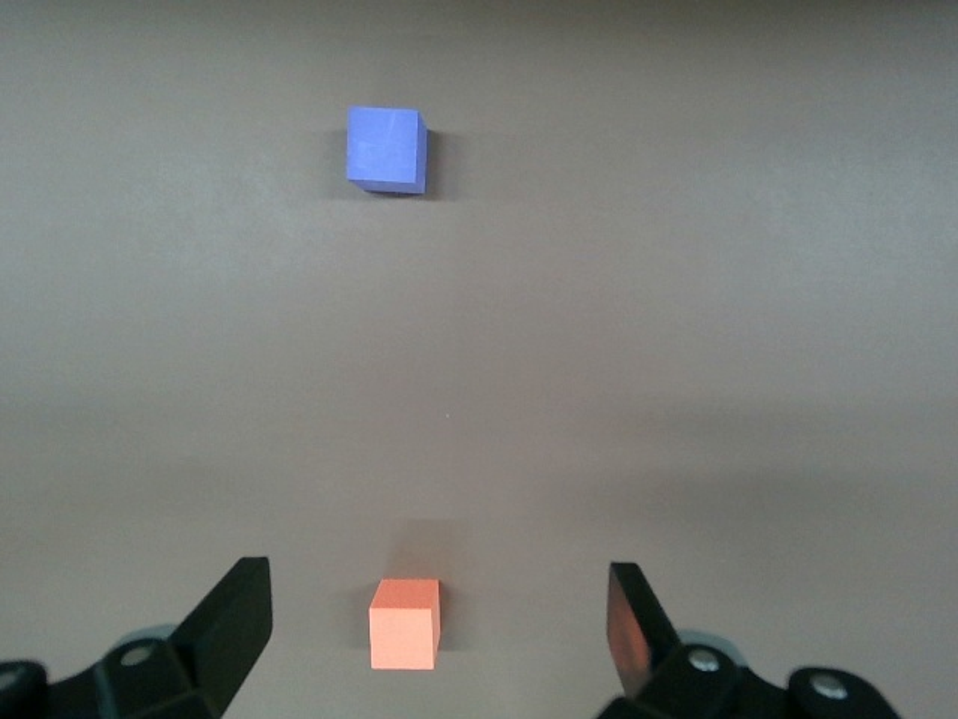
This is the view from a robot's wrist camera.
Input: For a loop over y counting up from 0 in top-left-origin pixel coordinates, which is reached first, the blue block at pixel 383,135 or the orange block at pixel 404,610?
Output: The blue block.
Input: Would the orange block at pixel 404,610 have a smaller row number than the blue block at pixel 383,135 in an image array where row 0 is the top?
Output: No.
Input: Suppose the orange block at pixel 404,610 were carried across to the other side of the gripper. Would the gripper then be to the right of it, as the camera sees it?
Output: No.
